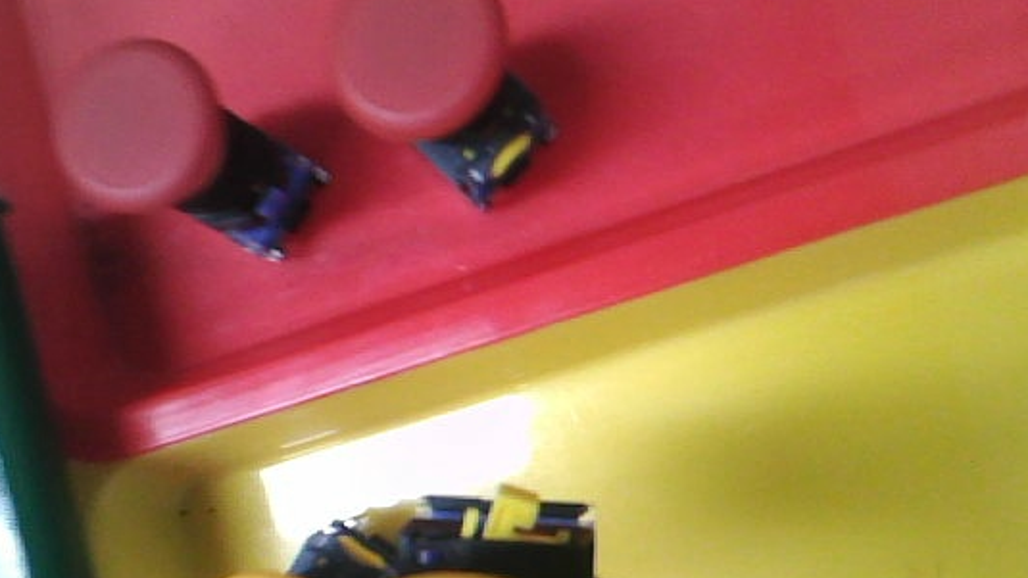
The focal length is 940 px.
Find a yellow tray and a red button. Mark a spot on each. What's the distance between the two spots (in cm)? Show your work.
Yellow tray: pixel (807, 438), depth ≈ 25.0 cm
Red button: pixel (419, 45), depth ≈ 19.3 cm
Offset across the image ≈ 13.0 cm
Depth offset = 25.0 - 19.3 = 5.7 cm
Total distance = sqrt(offset across the image^2 + depth offset^2) = sqrt(13.0^2 + 5.7^2) = 14.2 cm
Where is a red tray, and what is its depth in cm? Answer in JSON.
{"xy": [748, 114], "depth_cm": 25.4}
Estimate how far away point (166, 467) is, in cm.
27.2
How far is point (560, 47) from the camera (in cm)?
26.6
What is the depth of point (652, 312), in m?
0.239
